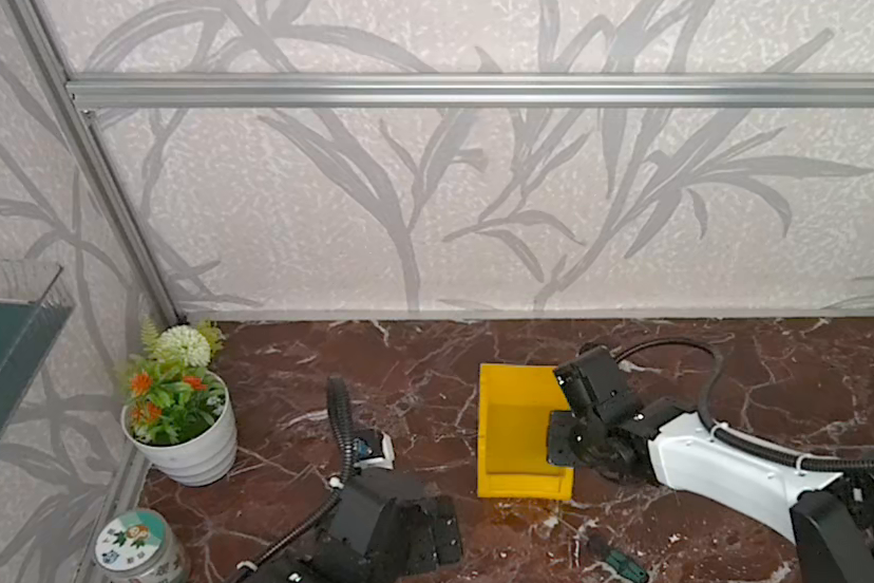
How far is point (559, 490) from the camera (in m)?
0.995
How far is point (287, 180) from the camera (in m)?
1.083
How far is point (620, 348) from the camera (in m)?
1.199
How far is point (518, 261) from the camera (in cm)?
120.3
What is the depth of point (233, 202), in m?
1.109
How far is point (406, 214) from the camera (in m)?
1.131
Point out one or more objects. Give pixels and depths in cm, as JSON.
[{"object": "green black screwdriver", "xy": [629, 564], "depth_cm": 94.3}]
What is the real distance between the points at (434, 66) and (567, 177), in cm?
24.0
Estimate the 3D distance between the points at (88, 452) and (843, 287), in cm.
115.2
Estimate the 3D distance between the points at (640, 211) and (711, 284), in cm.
19.3
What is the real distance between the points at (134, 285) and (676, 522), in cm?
85.8
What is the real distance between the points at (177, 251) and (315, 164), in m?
0.278
